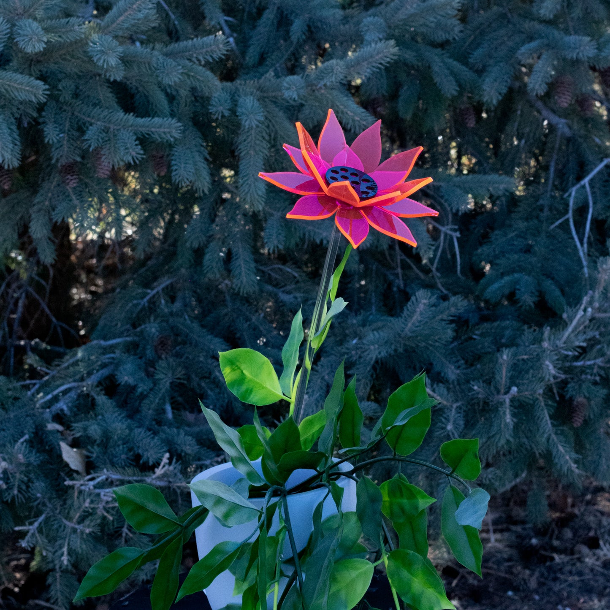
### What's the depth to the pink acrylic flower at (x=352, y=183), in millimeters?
about 642 millimeters

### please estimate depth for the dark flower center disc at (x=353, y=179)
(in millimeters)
about 645 millimeters

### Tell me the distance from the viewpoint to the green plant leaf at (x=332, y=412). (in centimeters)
about 64.6 centimeters

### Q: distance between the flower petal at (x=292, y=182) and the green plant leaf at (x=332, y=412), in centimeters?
about 17.1 centimeters

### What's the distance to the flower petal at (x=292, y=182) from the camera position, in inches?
about 25.8 inches

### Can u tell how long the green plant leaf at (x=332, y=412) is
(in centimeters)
about 6.6 centimeters

